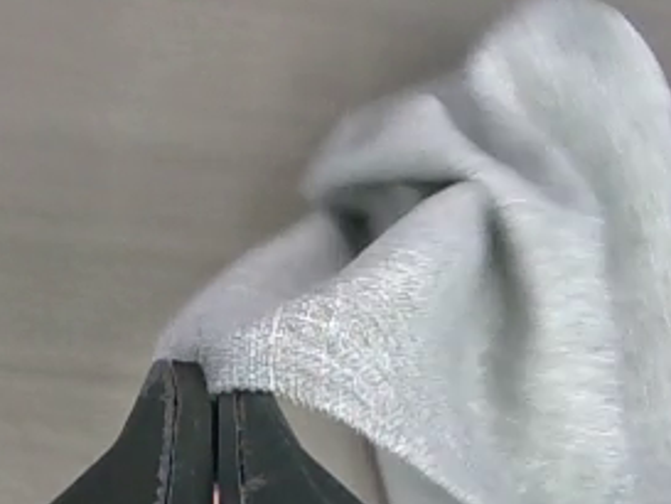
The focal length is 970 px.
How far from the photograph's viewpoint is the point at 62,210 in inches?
14.05

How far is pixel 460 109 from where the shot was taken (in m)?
0.326

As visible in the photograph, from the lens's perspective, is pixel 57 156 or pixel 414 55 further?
pixel 414 55

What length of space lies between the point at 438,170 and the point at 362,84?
0.336ft

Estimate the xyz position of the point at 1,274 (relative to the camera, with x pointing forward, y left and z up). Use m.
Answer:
(0.348, 0.124, -0.008)

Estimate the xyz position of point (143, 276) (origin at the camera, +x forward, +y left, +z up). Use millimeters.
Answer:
(359, 72, -9)

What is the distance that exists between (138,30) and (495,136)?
148mm

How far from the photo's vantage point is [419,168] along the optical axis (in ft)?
0.998

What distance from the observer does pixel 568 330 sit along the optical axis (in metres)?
0.292

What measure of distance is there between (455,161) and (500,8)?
0.139 m

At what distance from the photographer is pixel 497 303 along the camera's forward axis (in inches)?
11.46

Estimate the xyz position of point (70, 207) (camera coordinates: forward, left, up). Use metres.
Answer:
(0.358, 0.100, 0.017)

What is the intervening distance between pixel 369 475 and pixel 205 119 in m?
0.149

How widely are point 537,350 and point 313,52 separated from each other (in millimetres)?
163

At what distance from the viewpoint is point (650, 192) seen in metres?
0.317

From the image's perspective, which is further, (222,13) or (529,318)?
(222,13)

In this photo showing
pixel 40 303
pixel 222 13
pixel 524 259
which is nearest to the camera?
pixel 524 259

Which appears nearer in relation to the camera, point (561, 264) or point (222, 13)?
point (561, 264)

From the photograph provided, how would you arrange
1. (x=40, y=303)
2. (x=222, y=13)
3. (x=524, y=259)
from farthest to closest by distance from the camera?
(x=222, y=13) → (x=40, y=303) → (x=524, y=259)

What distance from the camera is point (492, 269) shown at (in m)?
0.291

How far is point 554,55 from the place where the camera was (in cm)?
32.6

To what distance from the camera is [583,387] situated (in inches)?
11.53

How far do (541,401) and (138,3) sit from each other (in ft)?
0.709
